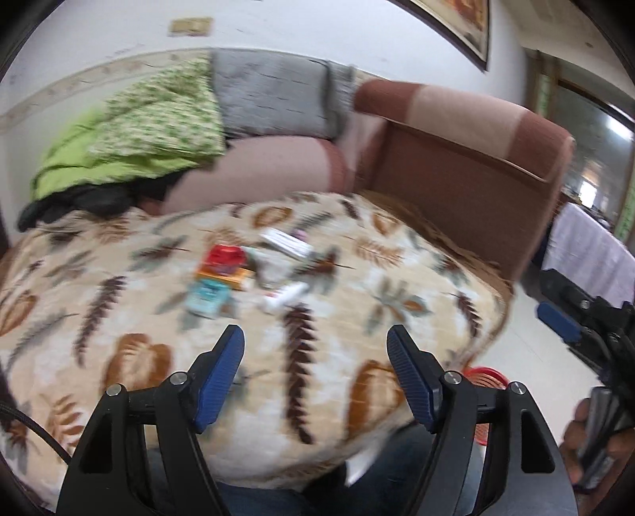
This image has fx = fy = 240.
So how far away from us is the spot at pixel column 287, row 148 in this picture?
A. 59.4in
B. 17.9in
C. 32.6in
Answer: C
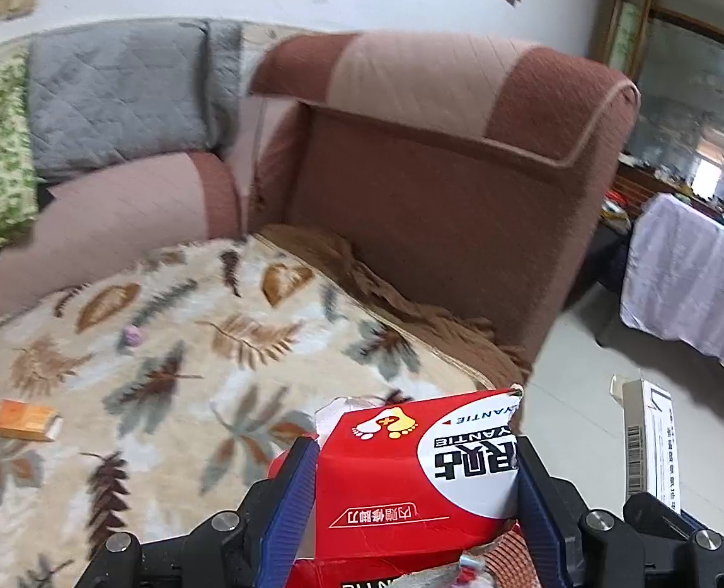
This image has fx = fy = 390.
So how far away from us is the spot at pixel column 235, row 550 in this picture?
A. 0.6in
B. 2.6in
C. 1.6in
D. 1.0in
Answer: B
